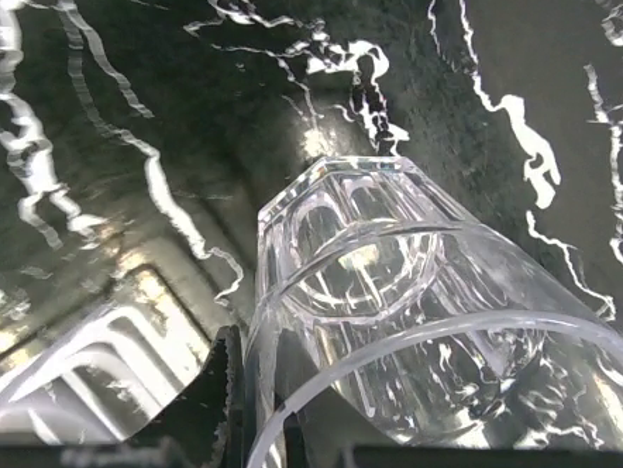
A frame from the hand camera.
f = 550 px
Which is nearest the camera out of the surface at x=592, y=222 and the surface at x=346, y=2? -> The surface at x=346, y=2
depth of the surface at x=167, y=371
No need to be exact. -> 257 mm
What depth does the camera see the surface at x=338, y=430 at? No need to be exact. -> 81 mm
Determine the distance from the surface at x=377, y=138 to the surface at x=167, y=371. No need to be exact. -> 144 mm
